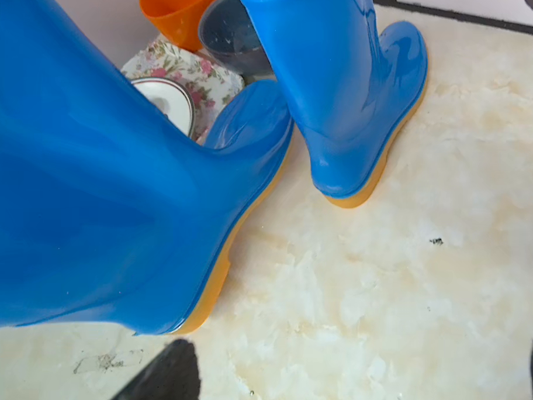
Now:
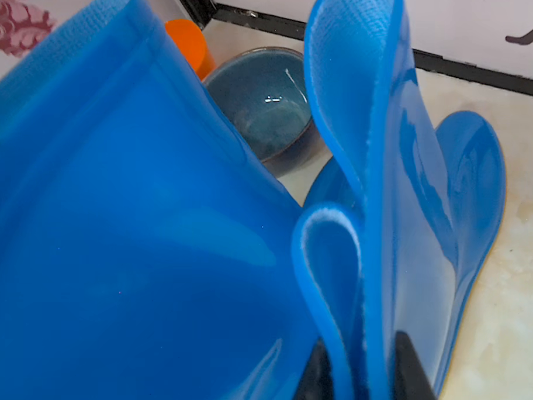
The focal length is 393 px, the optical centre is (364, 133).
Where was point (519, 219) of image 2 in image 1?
[437, 94]
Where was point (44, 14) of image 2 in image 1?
out of view
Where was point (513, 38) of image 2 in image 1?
out of view
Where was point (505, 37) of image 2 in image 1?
out of view
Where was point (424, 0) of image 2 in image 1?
out of view
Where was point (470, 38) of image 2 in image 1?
out of view
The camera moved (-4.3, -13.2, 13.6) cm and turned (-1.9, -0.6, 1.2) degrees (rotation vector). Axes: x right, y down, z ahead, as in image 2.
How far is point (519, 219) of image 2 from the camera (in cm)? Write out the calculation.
Match in image 1: (437, 94)
Lens distortion: small, but non-square pixels can throw off triangulation
Depth by eye ≈ 34.3 cm
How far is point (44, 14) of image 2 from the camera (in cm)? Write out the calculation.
Match in image 1: out of view, so can't triangulate
Depth by eye ≈ 44.6 cm
